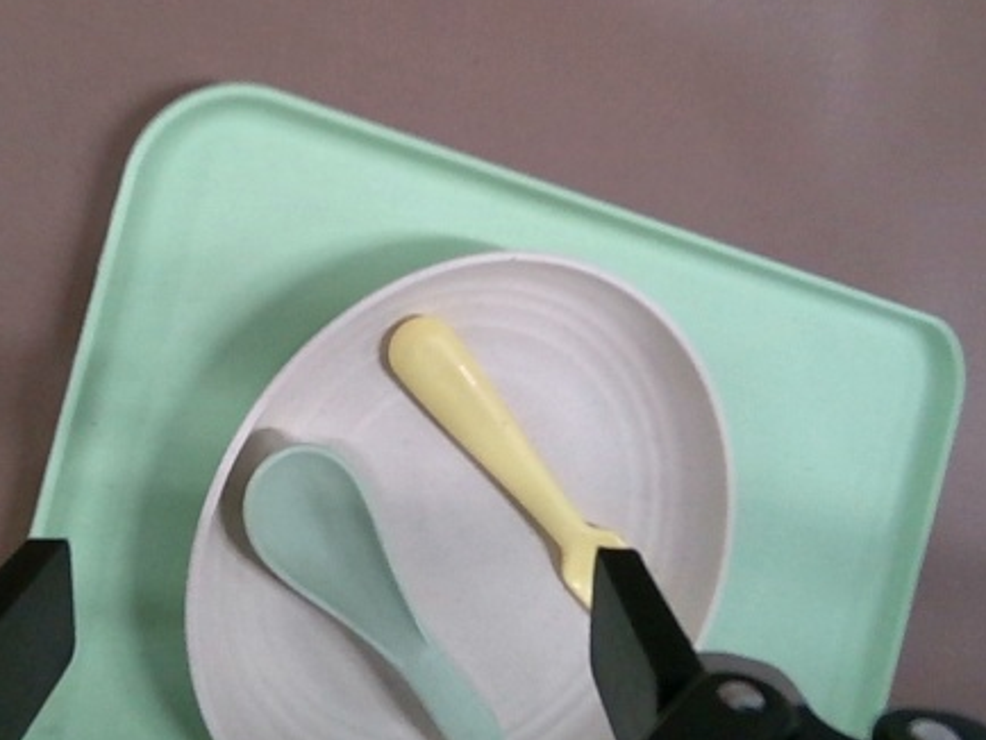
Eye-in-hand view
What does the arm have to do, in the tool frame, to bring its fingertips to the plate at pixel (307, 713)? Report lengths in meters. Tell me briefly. Shift 0.014 meters left, 0.080 meters down and 0.089 meters forward.
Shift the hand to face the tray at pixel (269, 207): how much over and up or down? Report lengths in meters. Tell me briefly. 0.025 meters left and 0.070 meters up.
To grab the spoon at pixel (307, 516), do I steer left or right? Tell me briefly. Left.
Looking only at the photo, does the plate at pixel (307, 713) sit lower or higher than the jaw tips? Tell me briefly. The plate at pixel (307, 713) is lower in the photo.
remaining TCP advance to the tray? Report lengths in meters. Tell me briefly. The tray: 0.099 meters.
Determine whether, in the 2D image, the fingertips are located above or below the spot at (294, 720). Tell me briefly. The fingertips appear above the spot at (294, 720) in the 2D image.
